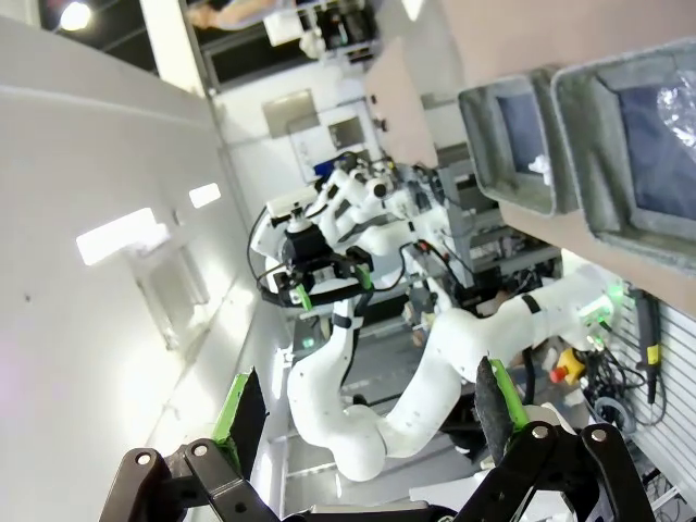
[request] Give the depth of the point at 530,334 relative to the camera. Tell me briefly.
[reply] 2.5 ft.
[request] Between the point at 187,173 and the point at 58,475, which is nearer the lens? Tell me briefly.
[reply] Closer: the point at 58,475
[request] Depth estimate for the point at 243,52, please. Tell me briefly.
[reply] Its depth is about 17.2 ft.
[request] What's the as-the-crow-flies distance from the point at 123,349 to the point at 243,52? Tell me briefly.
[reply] I get 16.4 ft.
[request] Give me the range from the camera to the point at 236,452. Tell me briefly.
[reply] Roughly 0.4 ft.
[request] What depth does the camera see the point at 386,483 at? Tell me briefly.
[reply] Looks like 12.1 ft.
